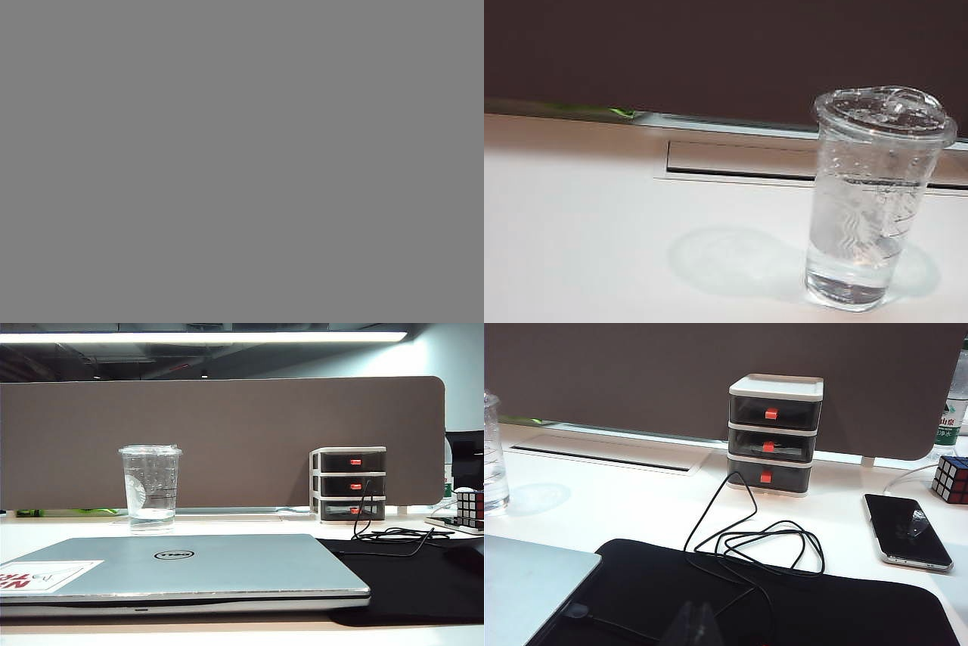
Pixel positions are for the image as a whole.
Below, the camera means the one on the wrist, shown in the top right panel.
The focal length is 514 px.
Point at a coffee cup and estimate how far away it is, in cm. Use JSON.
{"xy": [871, 211], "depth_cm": 33.9}
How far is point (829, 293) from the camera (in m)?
0.384
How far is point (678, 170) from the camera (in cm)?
55.7
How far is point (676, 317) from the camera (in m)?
0.353
